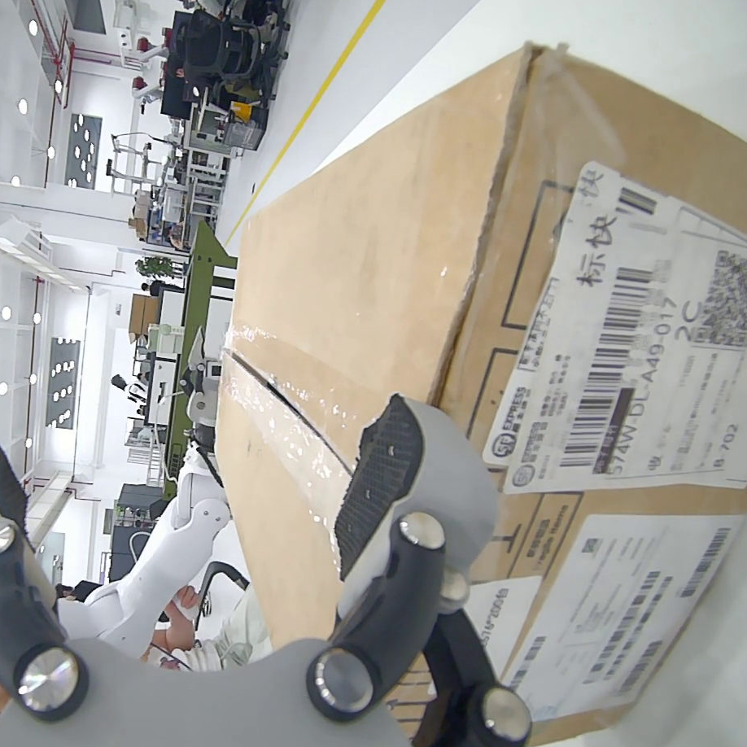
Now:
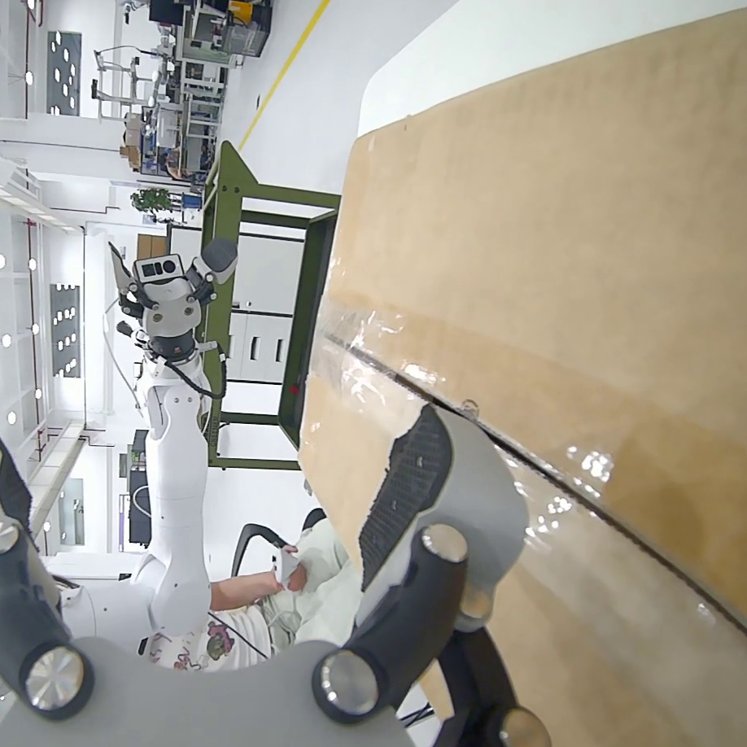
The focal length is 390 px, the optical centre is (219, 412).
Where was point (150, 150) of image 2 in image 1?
[156, 223]
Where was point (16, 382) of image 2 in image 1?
[8, 429]
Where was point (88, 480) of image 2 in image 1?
[70, 535]
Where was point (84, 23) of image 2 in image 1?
[105, 109]
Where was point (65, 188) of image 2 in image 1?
[75, 251]
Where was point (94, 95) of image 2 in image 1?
[109, 173]
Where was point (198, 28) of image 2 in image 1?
[203, 122]
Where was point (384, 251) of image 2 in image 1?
[250, 295]
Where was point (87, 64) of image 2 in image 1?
[104, 145]
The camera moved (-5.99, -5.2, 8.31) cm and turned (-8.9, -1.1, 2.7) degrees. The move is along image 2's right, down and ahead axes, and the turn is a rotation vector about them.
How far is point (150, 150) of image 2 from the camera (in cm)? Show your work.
Match in image 1: (156, 223)
Lens distortion: small
With the camera's turn undone = (156, 223) rotated by (8.9, 1.1, -2.7) degrees = (147, 146)
Disparity in y = 146 - 150 = -4 px, too small to triangulate
Estimated depth: about 479.4 cm
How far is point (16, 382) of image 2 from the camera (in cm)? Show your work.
Match in image 1: (8, 429)
Lens distortion: small
With the camera's turn undone = (8, 429) rotated by (8.9, 1.1, -2.7) degrees = (17, 378)
Disparity in y = 378 - 382 = -4 px, too small to triangulate
Estimated depth: about 622.1 cm
